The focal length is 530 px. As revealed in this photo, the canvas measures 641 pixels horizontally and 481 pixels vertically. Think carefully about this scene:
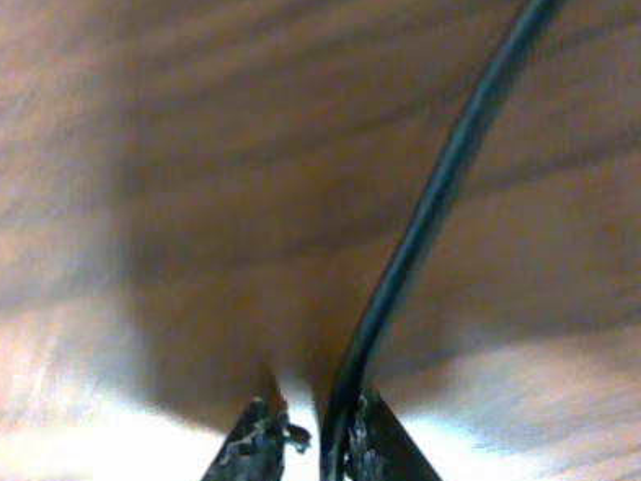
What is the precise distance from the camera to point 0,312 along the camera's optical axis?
0.093 meters

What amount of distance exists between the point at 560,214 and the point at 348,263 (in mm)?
35

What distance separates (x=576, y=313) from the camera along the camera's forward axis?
0.092 metres

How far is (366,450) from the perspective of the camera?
2.96 inches

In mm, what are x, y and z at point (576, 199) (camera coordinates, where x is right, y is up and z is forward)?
(41, 7, 87)

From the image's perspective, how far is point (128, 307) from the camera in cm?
9.2

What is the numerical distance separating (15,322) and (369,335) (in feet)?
0.210

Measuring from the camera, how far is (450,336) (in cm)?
9.3

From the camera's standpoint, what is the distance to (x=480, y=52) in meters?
0.082

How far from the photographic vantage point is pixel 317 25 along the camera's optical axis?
3.19 inches

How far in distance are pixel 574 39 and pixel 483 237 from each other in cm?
3.3

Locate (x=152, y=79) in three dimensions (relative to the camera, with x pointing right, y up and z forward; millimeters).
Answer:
(-27, 26, 83)

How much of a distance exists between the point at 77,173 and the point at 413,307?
0.061 m

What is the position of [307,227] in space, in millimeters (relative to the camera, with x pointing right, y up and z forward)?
(-2, 2, 89)

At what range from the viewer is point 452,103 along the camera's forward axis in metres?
0.084

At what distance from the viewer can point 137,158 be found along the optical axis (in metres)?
0.086

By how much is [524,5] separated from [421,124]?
2.2 centimetres
